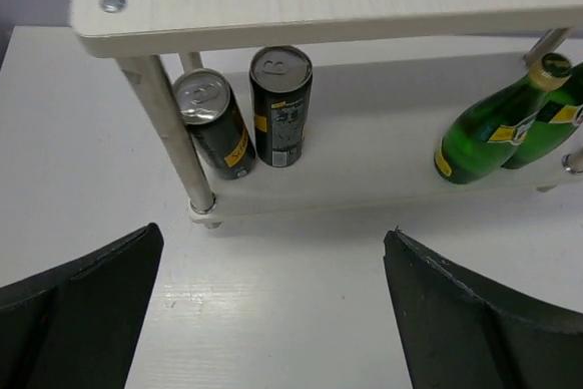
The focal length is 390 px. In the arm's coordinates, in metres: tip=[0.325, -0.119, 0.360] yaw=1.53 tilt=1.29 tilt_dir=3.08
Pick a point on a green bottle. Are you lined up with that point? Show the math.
Green bottle: pixel (485, 135)
Going straight down, the gripper lands at: (262, 322)
Offset right in the picture ≈ 0.208 m
Offset up in the picture ≈ 0.160 m
Picture right, in the arm's axes = (cos(yaw), sin(yaw)) = (cos(1.53), sin(1.53)) = (0.041, 0.999)
Picture up, in the arm's axes = (-sin(yaw), cos(yaw)) = (-0.999, 0.041)
Move = offset right × picture right + offset up × picture up = 0.208 × (0.041, 0.999) + 0.160 × (-0.999, 0.041) = (-0.151, 0.214) m
New position = tip + move = (0.325, -0.119) + (-0.151, 0.214) = (0.174, 0.095) m
Length of the move = √((-0.151)² + 0.214²) = 0.262 m
Lined up (within 0.02 m)? 0.262 ≥ 0.02, so no
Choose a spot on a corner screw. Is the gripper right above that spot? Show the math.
Corner screw: pixel (111, 2)
Going straight down, the gripper lands at: (262, 322)
Offset right in the picture ≈ -0.082 m
Offset up in the picture ≈ 0.116 m
Picture right, in the arm's axes = (cos(yaw), sin(yaw)) = (cos(1.53), sin(1.53)) = (0.041, 0.999)
Picture up, in the arm's axes = (-sin(yaw), cos(yaw)) = (-0.999, 0.041)
Move = offset right × picture right + offset up × picture up = -0.082 × (0.041, 0.999) + 0.116 × (-0.999, 0.041) = (-0.119, -0.077) m
New position = tip + move = (0.325, -0.119) + (-0.119, -0.077) = (0.206, -0.196) m
Length of the move = √((-0.119)² + (-0.077)²) = 0.142 m
Lined up (within 0.02 m)? 0.142 ≥ 0.02, so no
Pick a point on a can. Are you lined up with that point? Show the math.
Can: pixel (280, 73)
Going straight down, the gripper lands at: (262, 322)
Offset right in the picture ≈ 0.006 m
Offset up in the picture ≈ 0.187 m
Picture right, in the arm's axes = (cos(yaw), sin(yaw)) = (cos(1.53), sin(1.53)) = (0.041, 0.999)
Picture up, in the arm's axes = (-sin(yaw), cos(yaw)) = (-0.999, 0.041)
Move = offset right × picture right + offset up × picture up = 0.006 × (0.041, 0.999) + 0.187 × (-0.999, 0.041) = (-0.187, 0.014) m
New position = tip + move = (0.325, -0.119) + (-0.187, 0.014) = (0.138, -0.105) m
Length of the move = √((-0.187)² + 0.014²) = 0.188 m
Lined up (within 0.02 m)? 0.188 ≥ 0.02, so no
